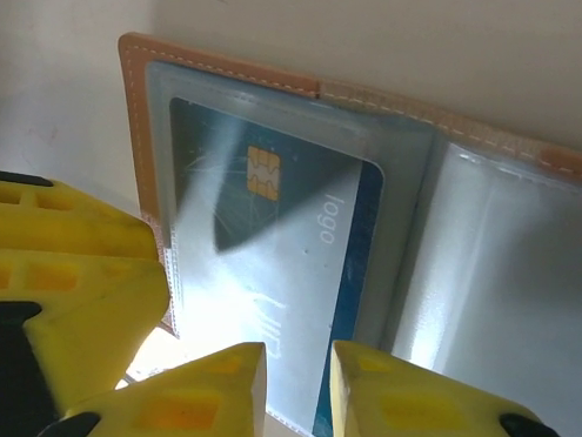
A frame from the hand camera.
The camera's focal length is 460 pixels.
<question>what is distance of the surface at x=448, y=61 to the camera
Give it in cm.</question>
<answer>8.0 cm, roughly.</answer>
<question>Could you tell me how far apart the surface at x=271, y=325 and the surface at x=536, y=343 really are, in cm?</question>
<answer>6.1 cm or so.</answer>
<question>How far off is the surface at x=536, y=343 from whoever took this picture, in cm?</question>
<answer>8.2 cm, roughly.</answer>
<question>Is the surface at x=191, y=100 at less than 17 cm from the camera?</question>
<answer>yes</answer>
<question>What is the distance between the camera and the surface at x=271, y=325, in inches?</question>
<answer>Looks like 4.7 in.</answer>
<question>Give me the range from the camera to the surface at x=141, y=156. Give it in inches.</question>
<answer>The depth is 5.4 in.</answer>
